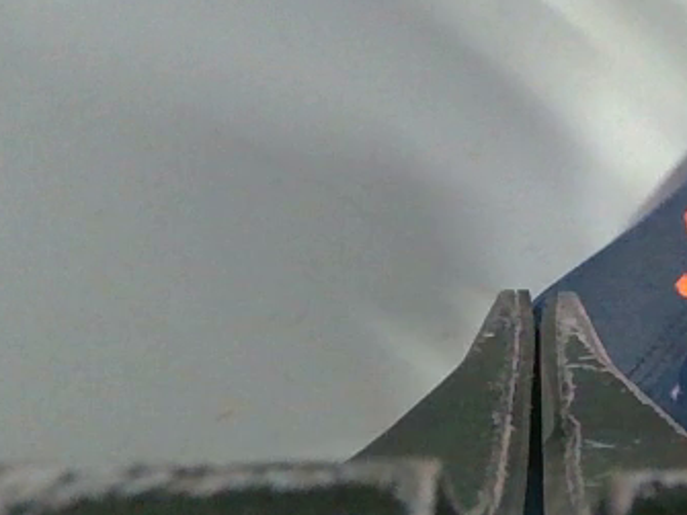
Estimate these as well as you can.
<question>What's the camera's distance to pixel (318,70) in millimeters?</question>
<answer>481 mm.</answer>
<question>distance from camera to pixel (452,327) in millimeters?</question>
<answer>444 mm.</answer>
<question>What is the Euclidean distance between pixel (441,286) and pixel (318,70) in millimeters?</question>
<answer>133 mm.</answer>
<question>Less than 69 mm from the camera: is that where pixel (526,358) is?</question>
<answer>No.</answer>
